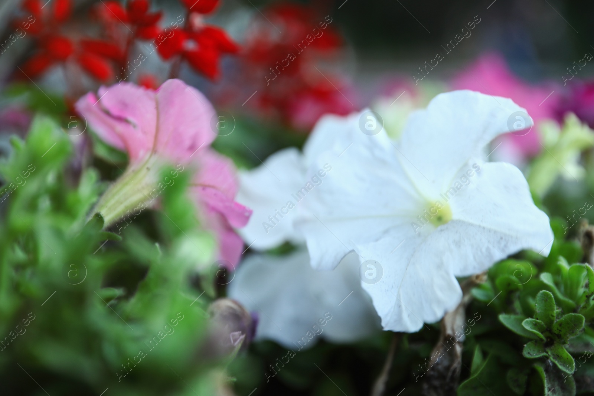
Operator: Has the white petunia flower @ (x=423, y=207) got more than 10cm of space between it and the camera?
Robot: Yes
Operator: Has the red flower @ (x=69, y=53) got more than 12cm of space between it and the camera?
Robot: Yes
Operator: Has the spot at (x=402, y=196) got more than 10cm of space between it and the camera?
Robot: Yes
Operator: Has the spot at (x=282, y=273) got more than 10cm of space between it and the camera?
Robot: Yes
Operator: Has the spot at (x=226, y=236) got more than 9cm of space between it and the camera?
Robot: Yes
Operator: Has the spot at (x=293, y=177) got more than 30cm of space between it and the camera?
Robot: No
